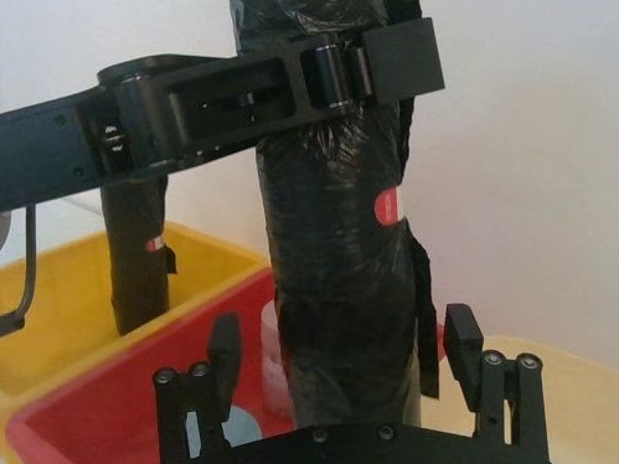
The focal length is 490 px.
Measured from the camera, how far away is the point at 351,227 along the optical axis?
0.137 m

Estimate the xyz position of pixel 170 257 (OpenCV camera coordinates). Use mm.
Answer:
(-121, 22, 431)

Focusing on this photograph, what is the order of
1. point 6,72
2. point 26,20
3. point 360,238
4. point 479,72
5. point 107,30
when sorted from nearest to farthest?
point 360,238 → point 479,72 → point 107,30 → point 26,20 → point 6,72

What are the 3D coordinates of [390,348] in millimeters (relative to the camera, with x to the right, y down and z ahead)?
(25, 35, 150)

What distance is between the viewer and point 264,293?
0.416 meters

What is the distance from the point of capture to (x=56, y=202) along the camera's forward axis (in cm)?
72.8

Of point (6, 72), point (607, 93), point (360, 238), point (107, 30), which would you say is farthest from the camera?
point (6, 72)

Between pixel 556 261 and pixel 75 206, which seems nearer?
pixel 556 261

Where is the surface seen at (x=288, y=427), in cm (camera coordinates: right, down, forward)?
(-1.5, 13.8, 34.8)

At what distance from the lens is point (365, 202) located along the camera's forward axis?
136 millimetres

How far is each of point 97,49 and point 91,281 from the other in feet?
0.963

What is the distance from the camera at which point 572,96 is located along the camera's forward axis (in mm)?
310

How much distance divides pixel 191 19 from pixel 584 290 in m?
0.427

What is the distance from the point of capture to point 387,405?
15.6 centimetres

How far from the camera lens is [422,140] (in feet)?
1.251

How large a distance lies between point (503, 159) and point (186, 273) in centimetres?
31.5

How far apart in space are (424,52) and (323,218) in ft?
0.174

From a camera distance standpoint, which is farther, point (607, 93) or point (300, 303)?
point (607, 93)

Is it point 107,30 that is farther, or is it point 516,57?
point 107,30

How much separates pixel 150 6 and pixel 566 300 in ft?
1.591

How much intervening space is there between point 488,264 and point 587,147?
0.115 meters

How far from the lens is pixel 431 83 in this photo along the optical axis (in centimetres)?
13.3

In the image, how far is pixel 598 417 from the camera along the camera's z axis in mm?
301
